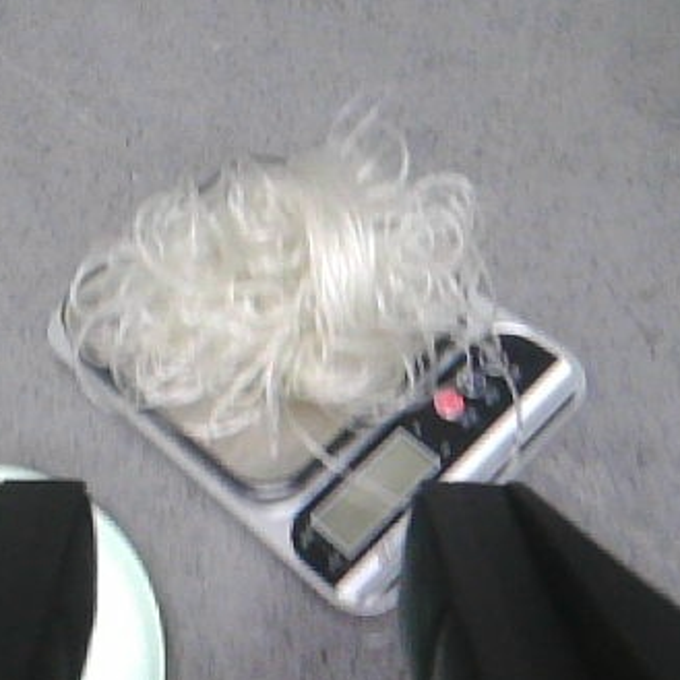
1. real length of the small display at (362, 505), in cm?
Around 5.5 centimetres long.
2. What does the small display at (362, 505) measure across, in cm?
Maybe 2.2 centimetres.
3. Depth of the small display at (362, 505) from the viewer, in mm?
Estimated at 396 millimetres.
